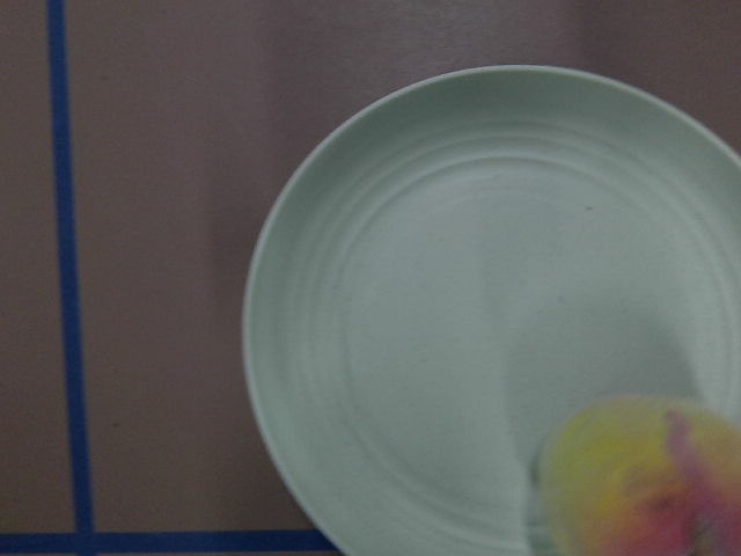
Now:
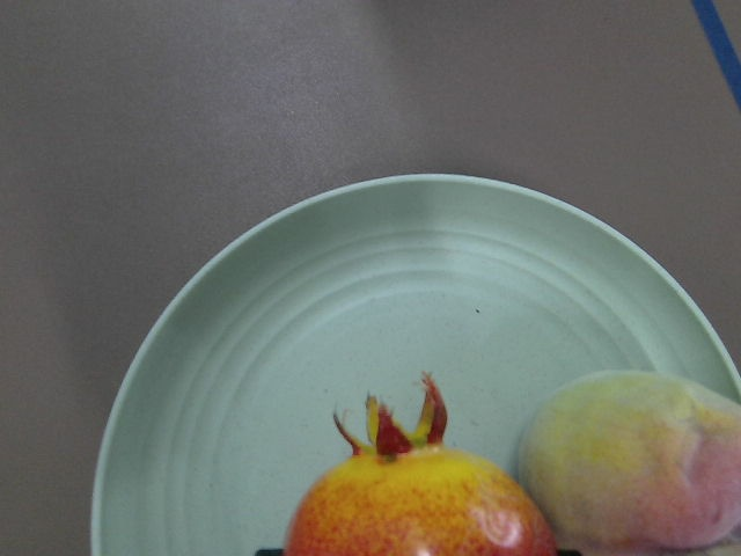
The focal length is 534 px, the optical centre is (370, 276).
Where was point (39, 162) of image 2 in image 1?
out of view
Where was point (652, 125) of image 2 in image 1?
out of view
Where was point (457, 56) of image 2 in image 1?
out of view
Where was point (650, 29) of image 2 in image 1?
out of view
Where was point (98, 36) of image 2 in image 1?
out of view
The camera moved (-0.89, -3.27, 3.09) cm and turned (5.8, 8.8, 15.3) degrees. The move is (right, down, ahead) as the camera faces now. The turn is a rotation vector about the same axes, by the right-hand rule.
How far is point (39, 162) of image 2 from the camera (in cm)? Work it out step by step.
Match in image 1: out of view, so can't triangulate
Depth by eye ≈ 21.9 cm
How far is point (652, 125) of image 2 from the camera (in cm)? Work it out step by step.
Match in image 1: out of view, so can't triangulate
Depth by eye ≈ 23.2 cm
